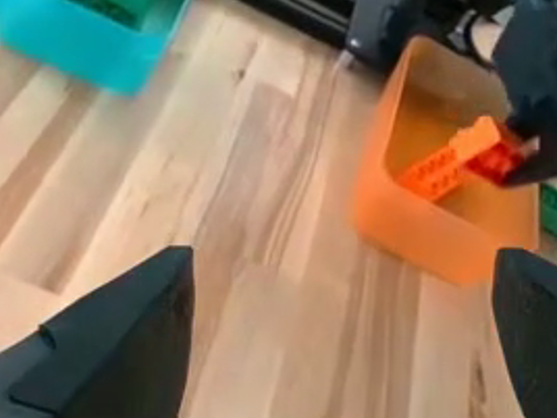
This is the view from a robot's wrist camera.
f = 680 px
Operator: The spot at pixel <551, 113> is less than 17 cm from camera, true?
Robot: No
Operator: I'd like to know how much farther the spot at pixel <377, 115> is than the spot at pixel <192, 186> from where the camera is. Use centimetres. Just the number.
Robot: 10.0
Operator: Find the depth of the spot at pixel <499, 385>. Use centimetres. Just the number.
Robot: 46.8
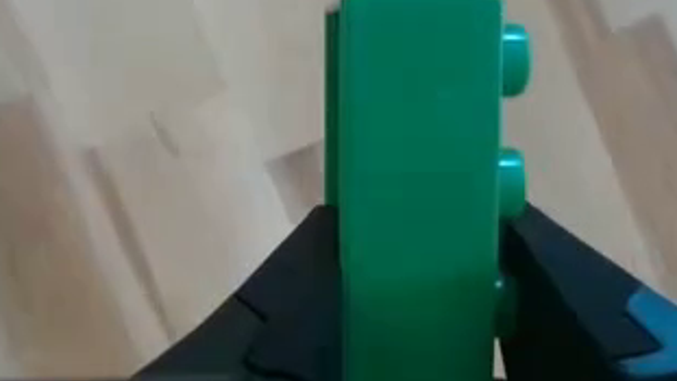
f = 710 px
Operator: The spot at pixel <484, 46> is less than 10 cm from camera, true?
Robot: Yes
Operator: I'd like to know how much farther the spot at pixel <190, 29> is than the spot at pixel <310, 336> from where the camera is. Use centimetres. Just the number.
Robot: 12.3
Operator: Find the depth of the spot at pixel <244, 155>. Use centimetres. Just the number.
Robot: 19.9
